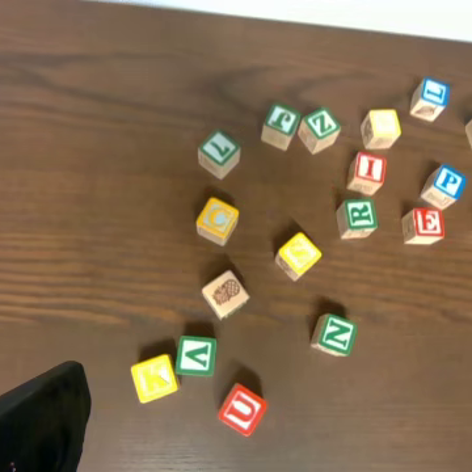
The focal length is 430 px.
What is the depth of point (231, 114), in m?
0.454
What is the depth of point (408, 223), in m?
0.432
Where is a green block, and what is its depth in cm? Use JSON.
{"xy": [198, 348], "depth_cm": 35.2}
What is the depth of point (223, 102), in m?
0.457
